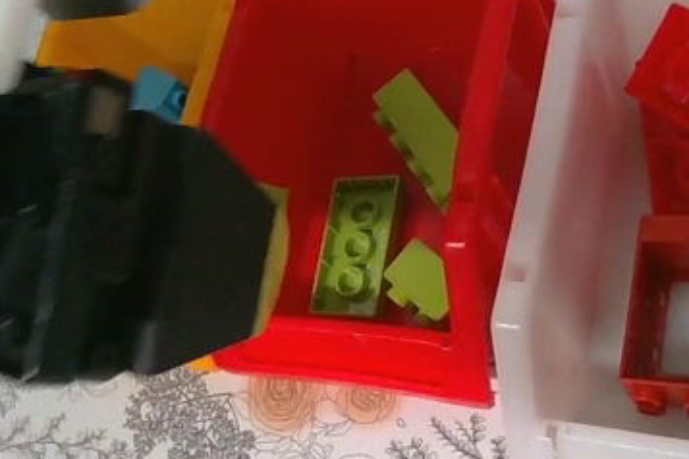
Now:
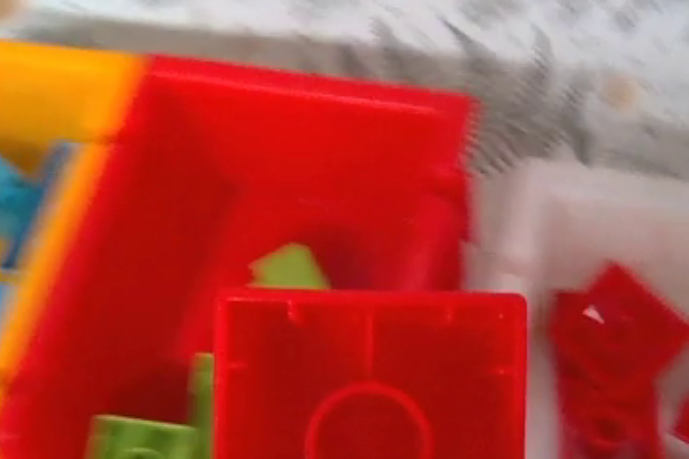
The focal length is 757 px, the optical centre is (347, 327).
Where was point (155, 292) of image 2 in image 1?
[287, 136]
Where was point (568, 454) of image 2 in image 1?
[660, 205]
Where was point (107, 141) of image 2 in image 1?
[231, 6]
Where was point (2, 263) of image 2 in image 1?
hidden
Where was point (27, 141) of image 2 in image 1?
[184, 53]
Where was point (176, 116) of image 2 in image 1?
out of view
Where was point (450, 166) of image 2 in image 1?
out of view
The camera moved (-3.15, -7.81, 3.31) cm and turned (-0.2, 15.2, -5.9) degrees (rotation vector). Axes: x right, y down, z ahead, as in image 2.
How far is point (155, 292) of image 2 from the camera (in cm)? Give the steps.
Match in image 1: (287, 136)
Lens distortion: small
With the camera's turn undone = (287, 136) rotated by (0.2, -15.2, 5.9) degrees = (98, 106)
Disparity in y = 106 - 292 = -186 px
Pixels from centre = 106 - 327 = -221 px
Depth = (focal length · move down - pixels from centre · move ahead) / disparity = (757 · (-7.81) - (-221) · 3.31) / (-186) = (-5912.17 - (-731.51)) / (-186) = -5180.66 / (-186) = 27.9 cm
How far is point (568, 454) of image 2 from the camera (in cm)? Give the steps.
Match in image 1: (660, 205)
Lens distortion: small
With the camera's turn undone = (660, 205) rotated by (0.2, -15.2, 5.9) degrees = (454, 232)
Disparity in y = 232 - 454 = -222 px
Pixels from centre = 232 - 327 = -95 px
Depth = (focal length · move down - pixels from centre · move ahead) / disparity = (757 · (-7.81) - (-95) · 3.31) / (-222) = (-5912.17 - (-314.45)) / (-222) = -5597.72 / (-222) = 25.2 cm
